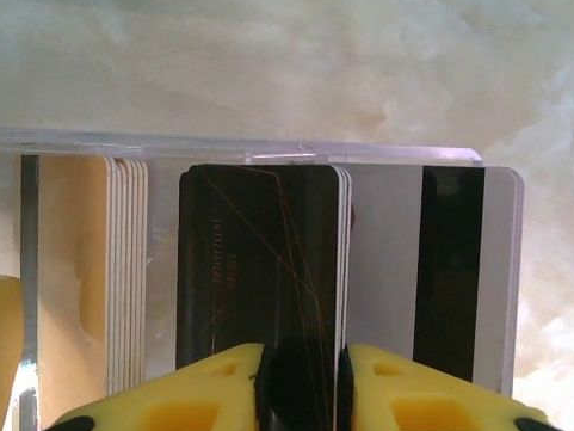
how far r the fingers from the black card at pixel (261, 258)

24 mm.

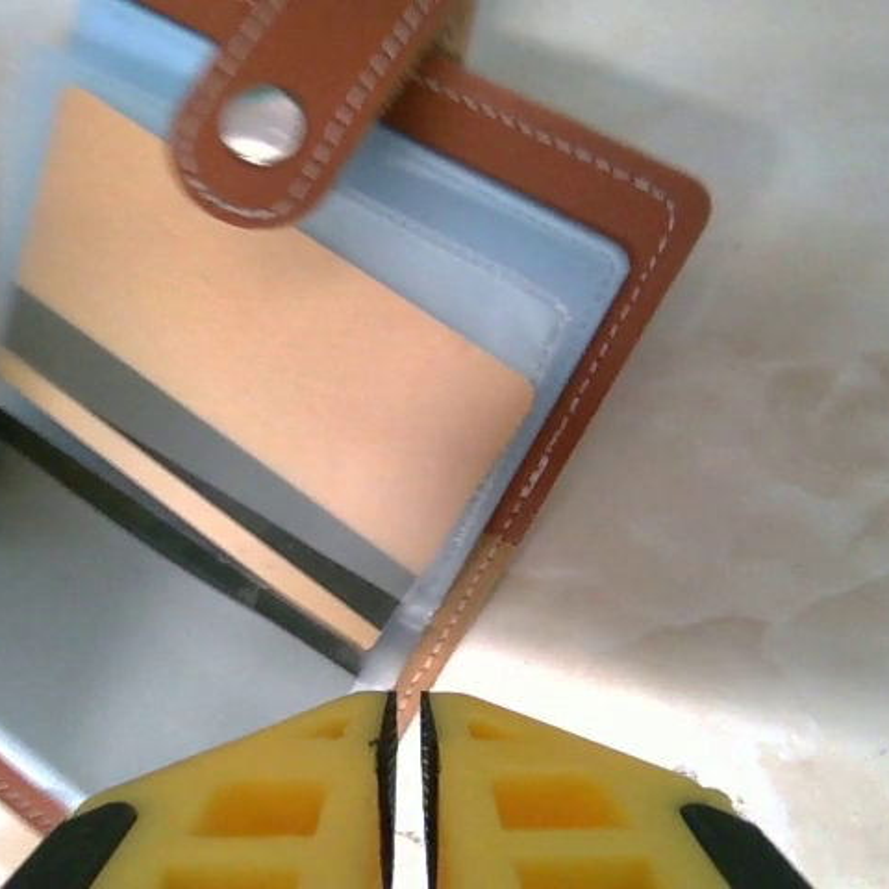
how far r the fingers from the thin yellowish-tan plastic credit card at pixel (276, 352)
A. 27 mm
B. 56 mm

B. 56 mm

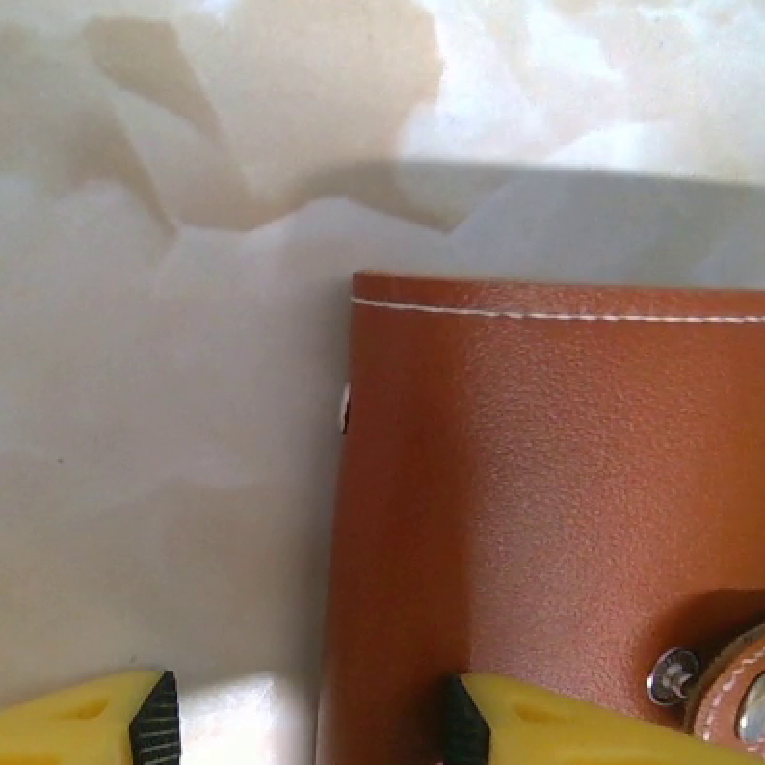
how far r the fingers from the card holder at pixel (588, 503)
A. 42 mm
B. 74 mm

A. 42 mm

